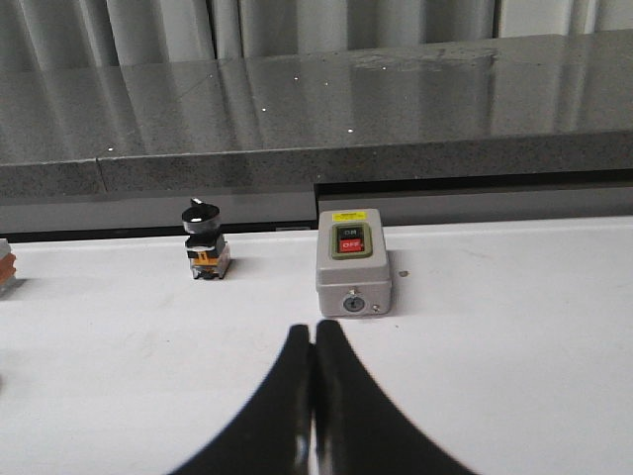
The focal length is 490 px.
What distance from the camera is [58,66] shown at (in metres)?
1.107

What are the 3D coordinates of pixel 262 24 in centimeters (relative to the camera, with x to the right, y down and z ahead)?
(-10.7, -42.4, 103.0)

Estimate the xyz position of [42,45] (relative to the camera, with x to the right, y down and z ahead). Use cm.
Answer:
(-59.3, -39.6, 107.4)

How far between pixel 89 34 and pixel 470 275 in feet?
3.230

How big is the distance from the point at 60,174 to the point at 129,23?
2.180 feet

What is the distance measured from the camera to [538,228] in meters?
0.488

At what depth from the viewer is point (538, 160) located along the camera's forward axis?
0.465 m

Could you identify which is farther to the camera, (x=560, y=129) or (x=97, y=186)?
(x=97, y=186)

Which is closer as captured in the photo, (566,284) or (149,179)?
(566,284)

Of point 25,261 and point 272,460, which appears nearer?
point 272,460

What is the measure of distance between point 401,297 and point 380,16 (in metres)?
0.833

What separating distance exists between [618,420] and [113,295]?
1.316 feet

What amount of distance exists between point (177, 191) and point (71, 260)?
0.426ft

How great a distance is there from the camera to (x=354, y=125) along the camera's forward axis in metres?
0.537

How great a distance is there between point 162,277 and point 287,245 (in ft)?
0.412

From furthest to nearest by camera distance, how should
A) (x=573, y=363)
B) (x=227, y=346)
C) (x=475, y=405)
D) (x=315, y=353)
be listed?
(x=227, y=346), (x=573, y=363), (x=475, y=405), (x=315, y=353)

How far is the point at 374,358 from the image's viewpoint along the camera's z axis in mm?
349

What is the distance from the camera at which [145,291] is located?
45.1cm

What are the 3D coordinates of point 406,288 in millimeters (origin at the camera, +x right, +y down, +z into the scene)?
(80, 54, 418)

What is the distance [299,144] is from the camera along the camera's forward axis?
1.608 ft

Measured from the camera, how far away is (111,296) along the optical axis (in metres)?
0.449

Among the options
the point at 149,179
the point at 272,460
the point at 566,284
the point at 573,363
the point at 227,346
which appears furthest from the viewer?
the point at 149,179

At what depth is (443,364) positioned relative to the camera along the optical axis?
0.339m
